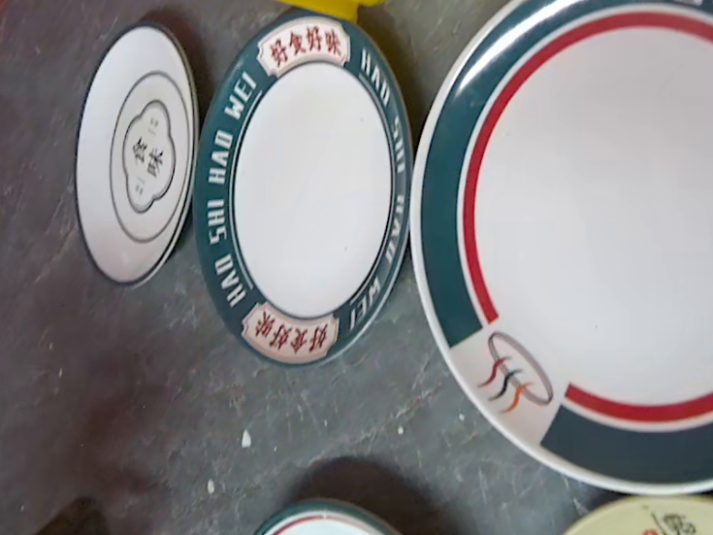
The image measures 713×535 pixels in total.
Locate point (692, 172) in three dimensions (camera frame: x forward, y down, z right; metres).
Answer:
(0.218, -0.032, 0.119)

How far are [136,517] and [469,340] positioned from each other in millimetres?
333

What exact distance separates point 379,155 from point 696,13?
160mm

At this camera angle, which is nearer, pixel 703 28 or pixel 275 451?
pixel 703 28

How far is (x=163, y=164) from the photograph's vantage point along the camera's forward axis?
477 mm

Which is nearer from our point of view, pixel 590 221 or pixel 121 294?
pixel 590 221

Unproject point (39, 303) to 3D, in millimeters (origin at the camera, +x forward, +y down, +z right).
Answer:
(645, 25, -289)

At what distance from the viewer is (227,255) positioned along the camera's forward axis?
1.353 feet

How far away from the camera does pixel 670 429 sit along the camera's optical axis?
0.743 ft

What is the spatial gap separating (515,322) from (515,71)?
9.9 cm

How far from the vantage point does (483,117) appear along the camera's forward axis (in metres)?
0.277

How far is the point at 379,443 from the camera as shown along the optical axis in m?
0.342

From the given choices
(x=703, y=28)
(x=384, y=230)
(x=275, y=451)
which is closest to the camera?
(x=703, y=28)

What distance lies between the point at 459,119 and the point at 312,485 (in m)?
0.207

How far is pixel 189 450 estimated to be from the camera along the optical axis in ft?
1.520

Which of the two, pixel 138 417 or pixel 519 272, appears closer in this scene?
pixel 519 272

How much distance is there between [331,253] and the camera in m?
0.355

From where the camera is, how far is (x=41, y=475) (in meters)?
0.634

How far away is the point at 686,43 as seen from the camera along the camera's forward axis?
214 millimetres

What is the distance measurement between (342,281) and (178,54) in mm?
205

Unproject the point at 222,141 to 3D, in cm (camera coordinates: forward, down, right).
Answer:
(41.3, -7.6, -8.2)

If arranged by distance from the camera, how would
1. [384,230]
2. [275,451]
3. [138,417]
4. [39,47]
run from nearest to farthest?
[384,230] → [275,451] → [138,417] → [39,47]

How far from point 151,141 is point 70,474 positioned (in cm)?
27.5
